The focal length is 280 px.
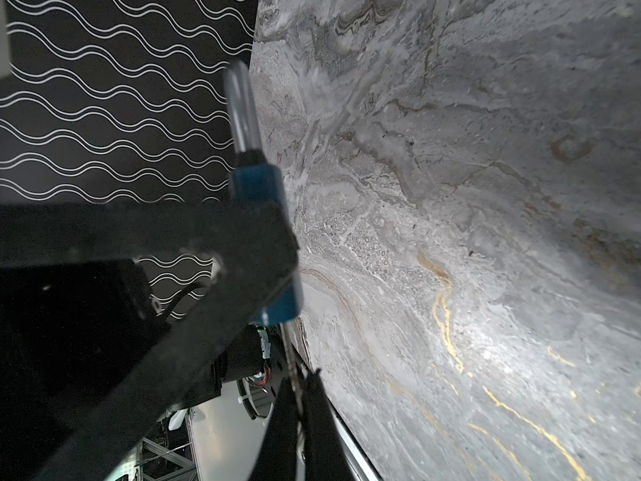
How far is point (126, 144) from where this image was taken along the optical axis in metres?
0.457

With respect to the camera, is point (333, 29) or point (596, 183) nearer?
point (596, 183)

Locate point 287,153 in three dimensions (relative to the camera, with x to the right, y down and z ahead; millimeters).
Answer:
(-45, -106, 357)

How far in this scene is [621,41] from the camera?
127mm

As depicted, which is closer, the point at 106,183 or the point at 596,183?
the point at 596,183

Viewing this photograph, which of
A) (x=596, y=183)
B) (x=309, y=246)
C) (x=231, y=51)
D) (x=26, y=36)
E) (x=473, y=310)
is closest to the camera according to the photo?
(x=596, y=183)

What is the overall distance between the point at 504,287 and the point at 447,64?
0.137m

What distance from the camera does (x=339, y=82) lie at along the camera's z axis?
273 mm

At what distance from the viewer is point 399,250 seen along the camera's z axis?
8.54 inches

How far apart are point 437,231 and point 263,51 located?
0.390m

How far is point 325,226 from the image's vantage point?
0.292m

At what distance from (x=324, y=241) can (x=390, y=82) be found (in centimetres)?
14.9

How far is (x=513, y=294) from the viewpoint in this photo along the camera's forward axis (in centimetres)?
15.9

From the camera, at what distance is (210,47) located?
18.82 inches

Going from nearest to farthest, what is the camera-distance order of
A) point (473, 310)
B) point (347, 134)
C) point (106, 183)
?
1. point (473, 310)
2. point (347, 134)
3. point (106, 183)

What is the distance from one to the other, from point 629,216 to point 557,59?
7.7 centimetres

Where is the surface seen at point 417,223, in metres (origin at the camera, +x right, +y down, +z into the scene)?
(0.069, -0.012, 0.205)

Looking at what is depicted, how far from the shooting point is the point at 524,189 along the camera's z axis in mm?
154

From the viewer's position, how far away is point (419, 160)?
0.203 meters

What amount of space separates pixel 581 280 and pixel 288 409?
145 mm

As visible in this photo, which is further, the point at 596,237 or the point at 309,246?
the point at 309,246

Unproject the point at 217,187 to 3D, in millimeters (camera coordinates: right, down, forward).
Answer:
(-223, -107, 574)

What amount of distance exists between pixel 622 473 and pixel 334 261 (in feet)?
0.663
